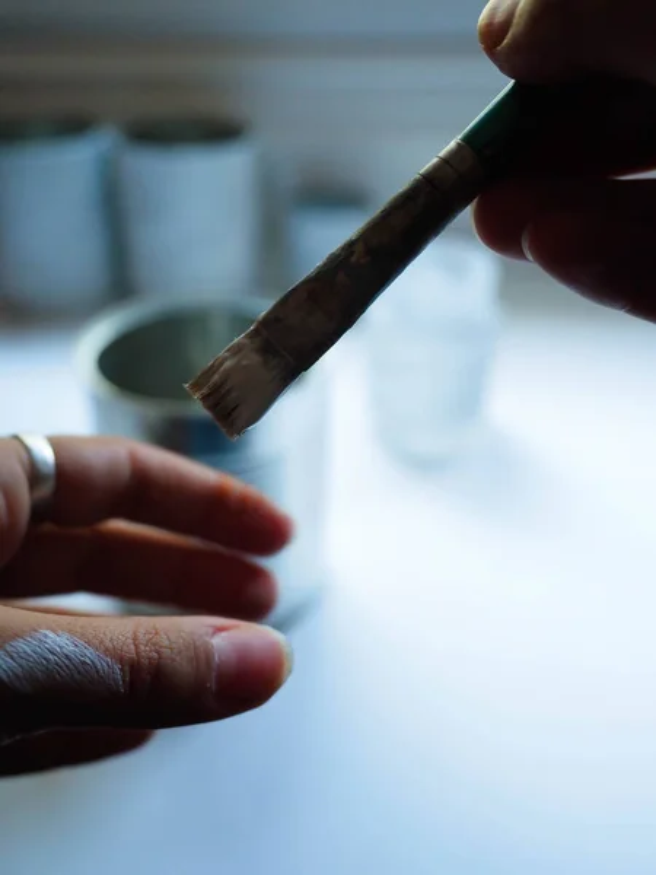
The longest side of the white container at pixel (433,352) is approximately 9 cm.
